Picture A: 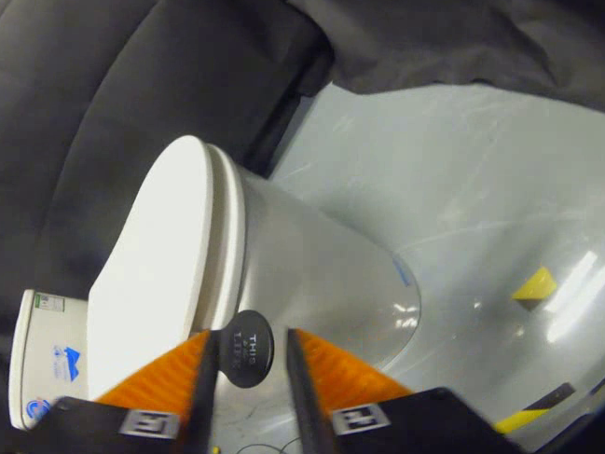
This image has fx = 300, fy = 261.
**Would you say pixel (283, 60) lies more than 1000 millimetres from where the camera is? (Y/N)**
N

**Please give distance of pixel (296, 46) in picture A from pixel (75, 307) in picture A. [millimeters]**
1021 millimetres

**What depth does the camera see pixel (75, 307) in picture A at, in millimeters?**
484 millimetres

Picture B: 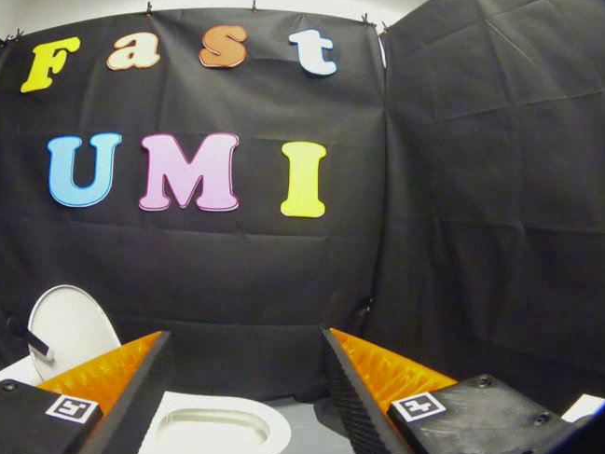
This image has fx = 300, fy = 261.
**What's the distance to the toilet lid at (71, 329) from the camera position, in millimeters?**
456 millimetres

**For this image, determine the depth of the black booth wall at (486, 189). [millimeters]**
760 millimetres

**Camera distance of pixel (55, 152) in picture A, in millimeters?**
567 millimetres

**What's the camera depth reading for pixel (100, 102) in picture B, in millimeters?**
885 millimetres

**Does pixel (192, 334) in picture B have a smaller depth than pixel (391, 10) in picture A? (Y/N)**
N

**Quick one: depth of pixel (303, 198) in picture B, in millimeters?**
1084 millimetres

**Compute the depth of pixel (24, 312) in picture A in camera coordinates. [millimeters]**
375 millimetres

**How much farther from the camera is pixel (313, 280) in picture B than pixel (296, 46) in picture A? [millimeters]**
344 millimetres

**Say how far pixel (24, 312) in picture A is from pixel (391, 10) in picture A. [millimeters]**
1089 millimetres

